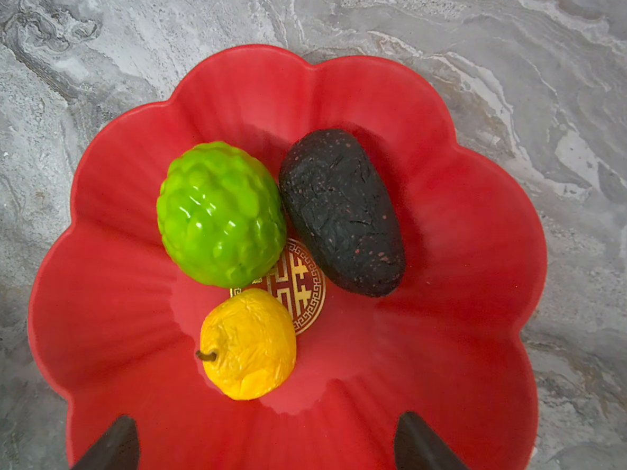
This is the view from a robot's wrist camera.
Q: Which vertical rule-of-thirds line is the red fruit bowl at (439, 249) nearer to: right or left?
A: right
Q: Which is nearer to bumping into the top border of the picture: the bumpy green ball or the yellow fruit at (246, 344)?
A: the bumpy green ball
